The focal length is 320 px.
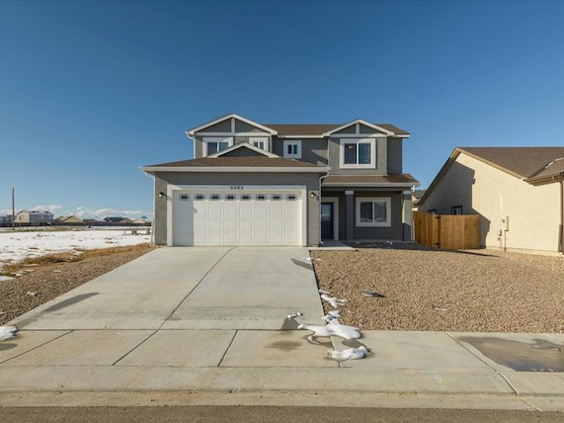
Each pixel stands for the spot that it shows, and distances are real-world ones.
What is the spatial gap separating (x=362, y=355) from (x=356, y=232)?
14034 millimetres

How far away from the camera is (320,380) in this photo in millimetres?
4057

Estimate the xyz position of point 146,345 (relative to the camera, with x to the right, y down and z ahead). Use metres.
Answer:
(-2.19, 2.18, 5.27)

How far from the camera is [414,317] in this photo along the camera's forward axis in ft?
21.1

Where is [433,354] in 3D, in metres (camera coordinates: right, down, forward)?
(2.29, 2.16, 4.77)

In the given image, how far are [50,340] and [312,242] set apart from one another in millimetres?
9453

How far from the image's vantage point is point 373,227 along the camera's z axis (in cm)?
1836

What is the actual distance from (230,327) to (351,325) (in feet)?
7.54

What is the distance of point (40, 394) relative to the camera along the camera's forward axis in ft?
12.8

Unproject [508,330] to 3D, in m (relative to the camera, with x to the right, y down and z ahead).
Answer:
(4.23, 2.22, 5.85)

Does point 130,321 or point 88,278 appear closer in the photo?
point 130,321

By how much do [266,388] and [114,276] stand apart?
23.7ft

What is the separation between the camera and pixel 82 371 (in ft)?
14.3

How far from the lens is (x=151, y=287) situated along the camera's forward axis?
8450 millimetres

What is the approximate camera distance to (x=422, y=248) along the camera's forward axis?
15.0 metres

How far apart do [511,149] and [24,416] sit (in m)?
24.2

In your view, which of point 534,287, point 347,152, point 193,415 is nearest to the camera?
point 193,415

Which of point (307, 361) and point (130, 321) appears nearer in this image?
point (307, 361)

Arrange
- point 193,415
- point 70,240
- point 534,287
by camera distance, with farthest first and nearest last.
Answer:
point 70,240 > point 534,287 > point 193,415

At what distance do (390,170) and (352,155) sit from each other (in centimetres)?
258

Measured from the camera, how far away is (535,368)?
4.32 m

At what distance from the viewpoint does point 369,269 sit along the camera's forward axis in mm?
9650
